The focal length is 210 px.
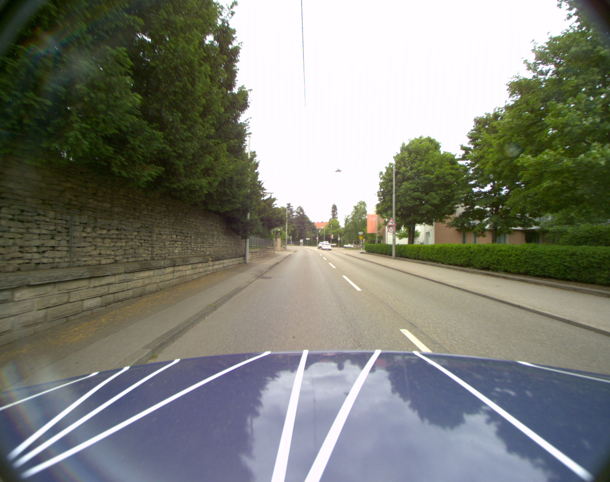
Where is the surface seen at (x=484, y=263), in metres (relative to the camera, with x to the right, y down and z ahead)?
(8.58, 0.99, 10.29)

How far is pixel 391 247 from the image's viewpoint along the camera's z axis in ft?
72.1

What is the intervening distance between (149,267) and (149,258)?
0.23 m

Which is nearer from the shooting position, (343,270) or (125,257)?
(125,257)

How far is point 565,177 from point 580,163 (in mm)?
1016

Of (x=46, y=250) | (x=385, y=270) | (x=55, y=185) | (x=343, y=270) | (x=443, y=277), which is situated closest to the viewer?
(x=46, y=250)

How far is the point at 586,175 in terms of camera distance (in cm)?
658

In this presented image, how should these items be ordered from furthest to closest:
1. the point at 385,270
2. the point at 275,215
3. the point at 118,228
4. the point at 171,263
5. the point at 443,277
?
the point at 275,215
the point at 385,270
the point at 443,277
the point at 171,263
the point at 118,228

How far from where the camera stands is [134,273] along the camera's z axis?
16.6ft

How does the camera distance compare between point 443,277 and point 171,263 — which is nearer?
point 171,263

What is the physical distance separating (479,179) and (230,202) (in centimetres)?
1888

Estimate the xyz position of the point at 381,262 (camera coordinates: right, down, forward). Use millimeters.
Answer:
(6096, 1565, 17357)

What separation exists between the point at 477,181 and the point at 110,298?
22183mm

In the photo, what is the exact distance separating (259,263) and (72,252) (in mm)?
11439

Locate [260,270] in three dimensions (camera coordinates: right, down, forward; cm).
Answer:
(-260, 151, 1212)

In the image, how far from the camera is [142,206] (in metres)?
5.90

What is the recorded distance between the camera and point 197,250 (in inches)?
331

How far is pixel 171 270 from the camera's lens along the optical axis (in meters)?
6.45

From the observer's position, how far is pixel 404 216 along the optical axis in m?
21.2

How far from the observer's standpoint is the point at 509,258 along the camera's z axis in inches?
357

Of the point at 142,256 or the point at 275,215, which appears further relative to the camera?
the point at 275,215

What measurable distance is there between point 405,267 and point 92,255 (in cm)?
1449

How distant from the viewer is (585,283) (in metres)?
6.73
